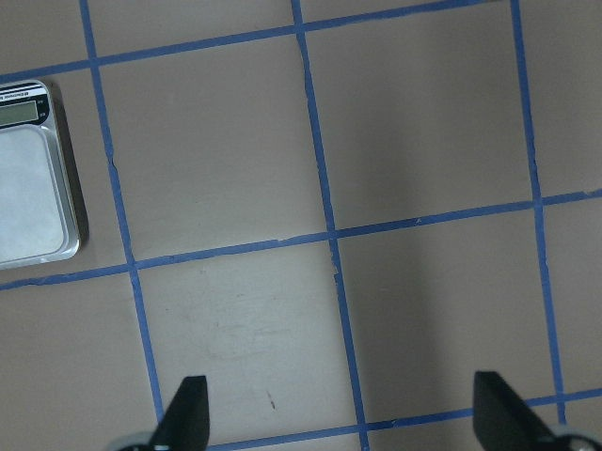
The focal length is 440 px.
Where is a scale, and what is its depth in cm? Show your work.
Location: (39, 223)
Edges: (39, 82), (39, 262)
Apparent span = 262 - 82 = 180 px
True span ≈ 20.2 cm
Distance = focal length · true span / apparent span = 440 · 20.2 / 180 = 49.4 cm
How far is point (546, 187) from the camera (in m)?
0.507
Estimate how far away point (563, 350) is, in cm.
52.0
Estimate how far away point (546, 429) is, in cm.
11.2
